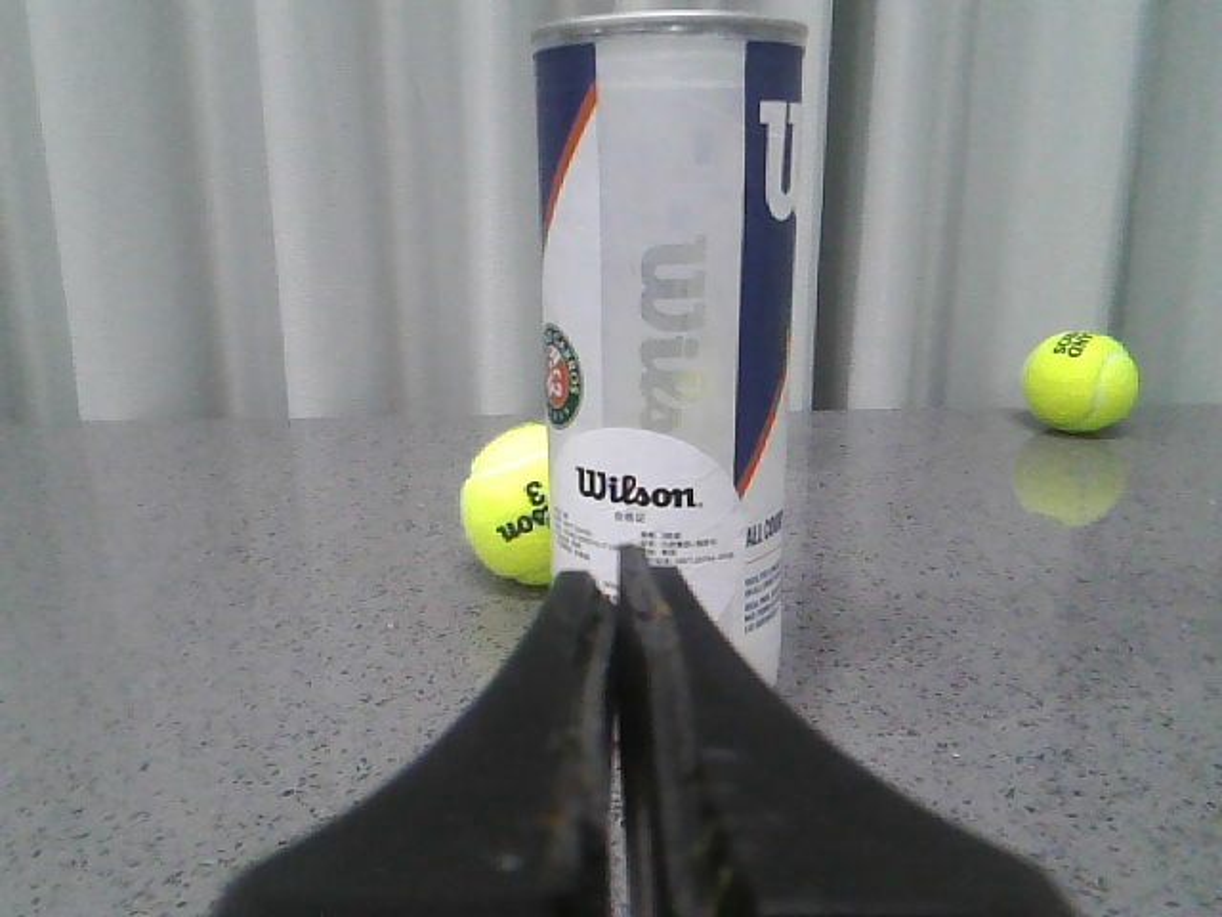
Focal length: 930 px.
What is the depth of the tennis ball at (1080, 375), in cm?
59.2
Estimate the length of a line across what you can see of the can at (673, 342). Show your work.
Physical size ≈ 7.0 cm
Edge pixels: (542, 337), (788, 347)
Size in pixels = √((788 − 542)² + (347 − 337)²) = 246 px
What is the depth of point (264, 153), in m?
0.628
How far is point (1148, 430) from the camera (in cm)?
62.3
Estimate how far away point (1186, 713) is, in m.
0.306
